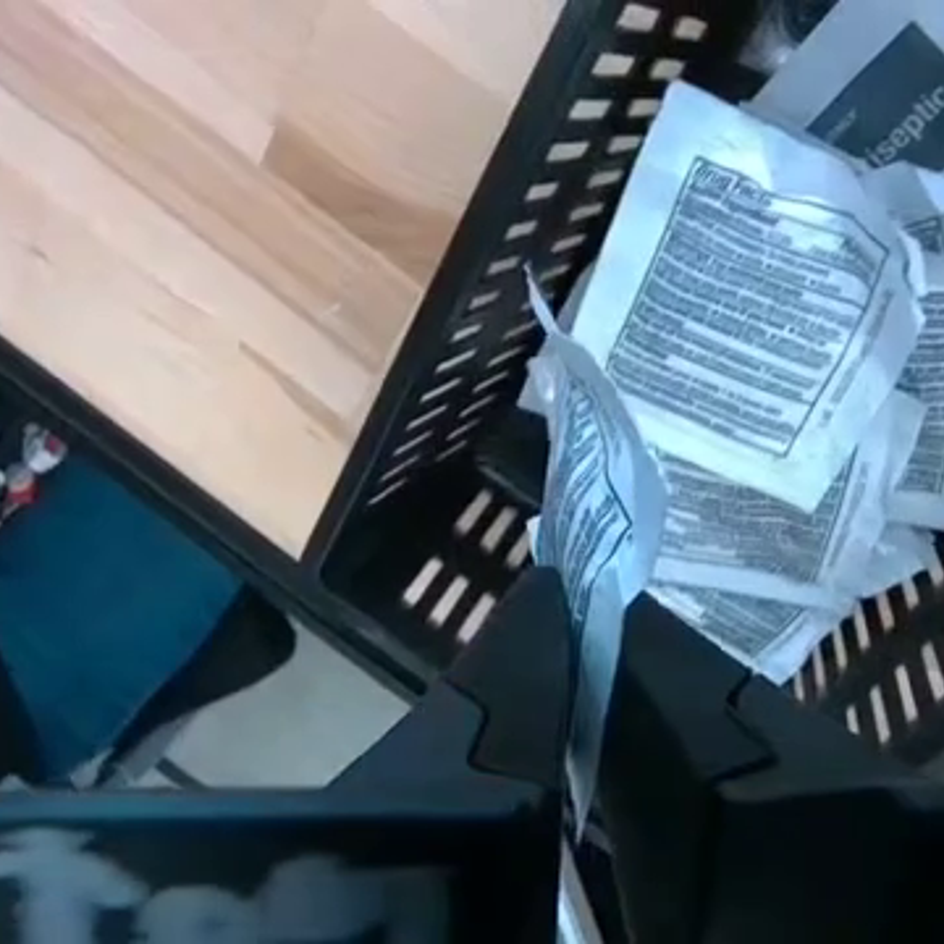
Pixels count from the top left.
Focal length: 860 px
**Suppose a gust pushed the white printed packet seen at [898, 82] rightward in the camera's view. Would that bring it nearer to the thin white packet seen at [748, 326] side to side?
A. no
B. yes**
A

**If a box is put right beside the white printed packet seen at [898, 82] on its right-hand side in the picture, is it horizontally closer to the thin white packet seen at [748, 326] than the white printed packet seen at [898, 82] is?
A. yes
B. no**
B

